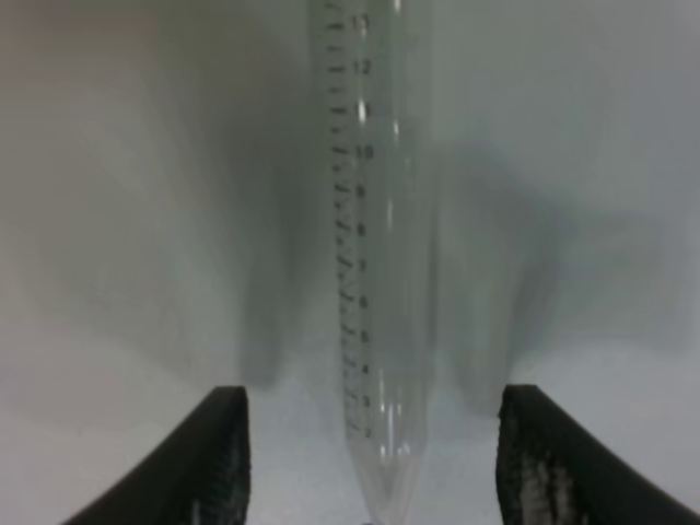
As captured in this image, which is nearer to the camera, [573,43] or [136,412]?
[573,43]

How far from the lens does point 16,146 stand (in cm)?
12.8

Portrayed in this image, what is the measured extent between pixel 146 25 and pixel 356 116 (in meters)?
0.041

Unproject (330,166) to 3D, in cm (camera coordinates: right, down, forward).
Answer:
(-0.4, -1.8, 12.6)

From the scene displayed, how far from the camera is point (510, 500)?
0.111 m

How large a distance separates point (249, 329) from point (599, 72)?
0.083 metres

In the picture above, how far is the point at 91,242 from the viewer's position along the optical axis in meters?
0.133

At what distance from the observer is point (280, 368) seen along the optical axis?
13.8 cm

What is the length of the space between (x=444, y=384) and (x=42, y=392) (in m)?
0.084

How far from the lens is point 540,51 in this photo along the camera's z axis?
0.122 metres

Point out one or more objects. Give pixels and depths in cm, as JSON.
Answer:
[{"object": "test tube", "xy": [377, 219], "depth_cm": 12.8}]

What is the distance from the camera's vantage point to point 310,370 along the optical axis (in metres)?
0.138

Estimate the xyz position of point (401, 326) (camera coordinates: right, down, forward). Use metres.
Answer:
(0.010, 0.013, 0.134)

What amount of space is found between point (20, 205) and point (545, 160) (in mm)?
102

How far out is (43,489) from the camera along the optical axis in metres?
0.147

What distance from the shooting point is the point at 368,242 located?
129 millimetres

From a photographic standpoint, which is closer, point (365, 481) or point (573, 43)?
point (573, 43)
